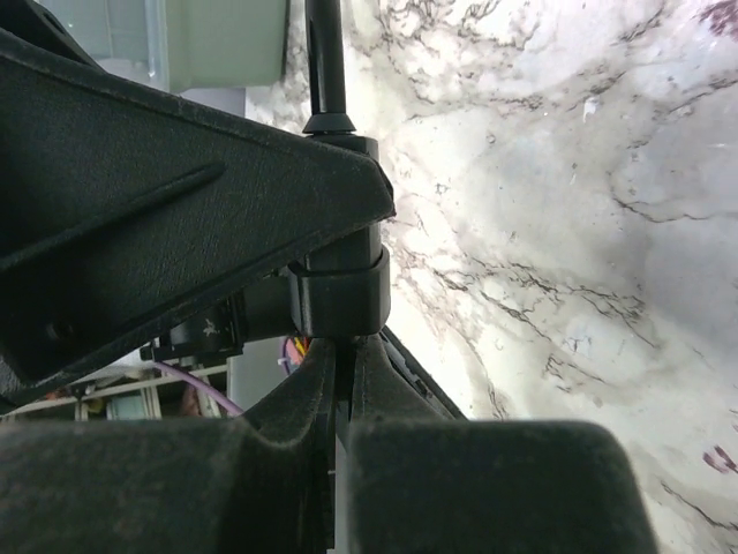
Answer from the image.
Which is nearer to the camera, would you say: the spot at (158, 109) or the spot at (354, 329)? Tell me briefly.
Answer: The spot at (158, 109) sits closer.
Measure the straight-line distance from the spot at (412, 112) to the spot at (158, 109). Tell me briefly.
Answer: That's roughly 208 millimeters.
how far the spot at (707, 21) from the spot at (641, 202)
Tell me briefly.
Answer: Looks like 57 millimeters.
